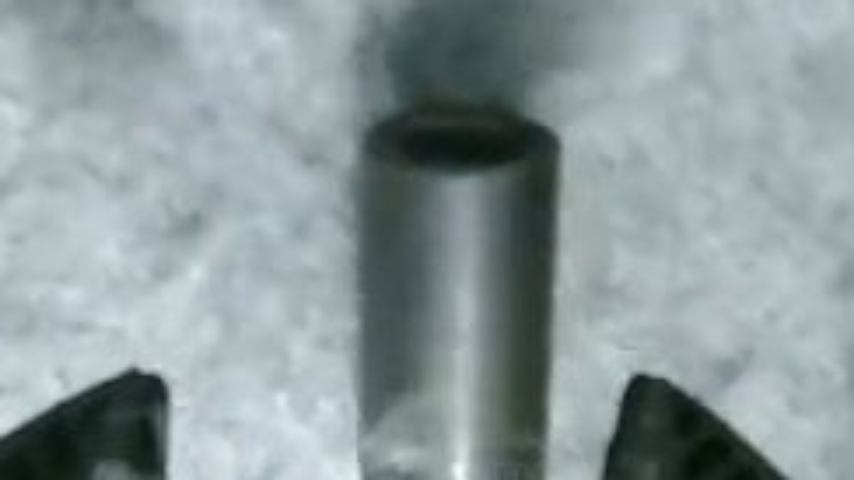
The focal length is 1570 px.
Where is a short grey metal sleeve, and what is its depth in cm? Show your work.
Location: (460, 180)
Edge pixels: (357, 310), (549, 316)
Apparent size = sqrt((549 - 357)^2 + (316 - 310)^2) = 192 px
Real size: about 1.7 cm
Distance from the camera = focal length * real size / apparent size = 1570 * 1.7 / 192 = 13.9 cm
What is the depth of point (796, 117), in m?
0.15
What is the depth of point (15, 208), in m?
0.15
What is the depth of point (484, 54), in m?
0.15
